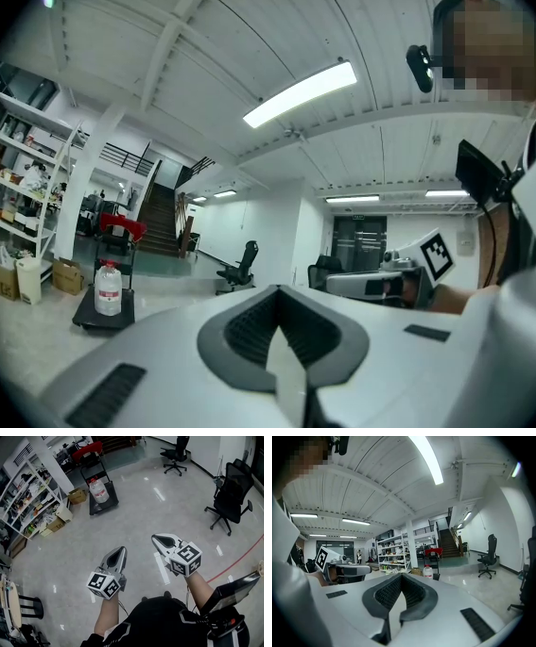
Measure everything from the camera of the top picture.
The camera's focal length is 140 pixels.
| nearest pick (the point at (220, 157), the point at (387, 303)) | the point at (387, 303) |
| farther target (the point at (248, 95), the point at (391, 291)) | the point at (248, 95) |
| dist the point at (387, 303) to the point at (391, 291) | 0.1 ft |
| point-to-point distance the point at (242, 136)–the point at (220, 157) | 2.3 ft |
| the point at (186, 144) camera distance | 7.6 ft |
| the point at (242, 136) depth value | 7.6 ft |
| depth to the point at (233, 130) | 7.0 ft |
